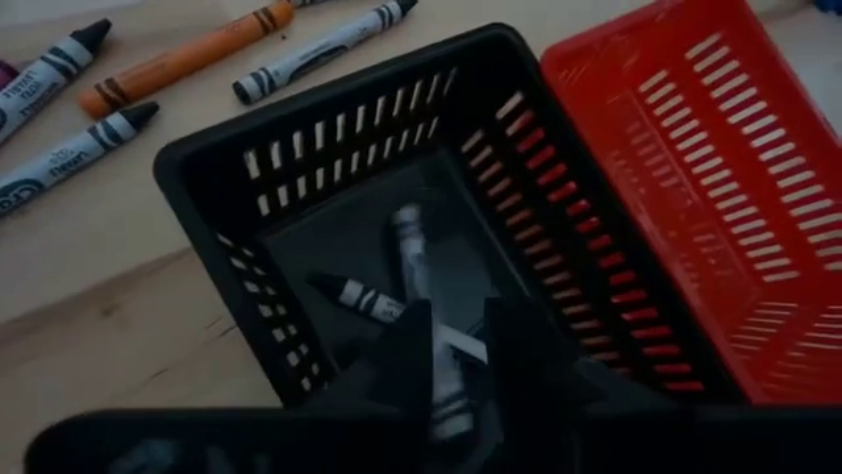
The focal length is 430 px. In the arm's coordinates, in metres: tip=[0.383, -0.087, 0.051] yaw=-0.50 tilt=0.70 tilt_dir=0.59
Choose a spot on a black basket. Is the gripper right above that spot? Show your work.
Black basket: at (454, 103)
Where the gripper would land: (400, 327)
Gap right in the image ≈ 0.009 m
Gap up in the image ≈ 0.077 m
Image right, in the arm's axes = (cos(yaw), sin(yaw)) = (cos(-0.50), sin(-0.50)) = (0.878, -0.479)
Image up, in the arm's axes = (-sin(yaw), cos(yaw)) = (0.479, 0.878)
Move = gap right × image right + gap up × image up = 0.009 × (0.878, -0.479) + 0.077 × (0.479, 0.878) = (0.045, 0.063) m
New position = tip + move = (0.383, -0.087) + (0.045, 0.063) = (0.428, -0.024) m
Distance to move = √(0.045² + 0.063²) = 0.077 m
Lined up (within 0.02 m)? 0.077 ≥ 0.02, so no
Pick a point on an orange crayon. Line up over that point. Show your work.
Orange crayon: at (162, 71)
Where the gripper would land: (400, 327)
Gap right in the image ≈ -0.089 m
Gap up in the image ≈ 0.085 m
Image right, in the arm's axes = (cos(yaw), sin(yaw)) = (cos(-0.50), sin(-0.50)) = (0.878, -0.479)
Image up, in the arm's axes = (-sin(yaw), cos(yaw)) = (0.479, 0.878)
Move = gap right × image right + gap up × image up = -0.089 × (0.878, -0.479) + 0.085 × (0.479, 0.878) = (-0.037, 0.117) m
New position = tip + move = (0.383, -0.087) + (-0.037, 0.117) = (0.346, 0.030) m
Distance to move = √((-0.037)² + 0.117²) = 0.123 m
Already lined up (within 0.02 m)? 0.123 ≥ 0.02, so no
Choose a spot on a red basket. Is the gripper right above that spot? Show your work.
Red basket: at (705, 131)
Where the gripper would land: (400, 327)
Gap right in the image ≈ 0.141 m
Gap up in the image ≈ 0.092 m
Image right, in the arm's axes = (cos(yaw), sin(yaw)) = (cos(-0.50), sin(-0.50)) = (0.878, -0.479)
Image up, in the arm's axes = (-sin(yaw), cos(yaw)) = (0.479, 0.878)
Move = gap right × image right + gap up × image up = 0.141 × (0.878, -0.479) + 0.092 × (0.479, 0.878) = (0.168, 0.013) m
New position = tip + move = (0.383, -0.087) + (0.168, 0.013) = (0.551, -0.074) m
Distance to move = √(0.168² + 0.013²) = 0.169 m
Lined up (within 0.02 m)? 0.169 ≥ 0.02, so no
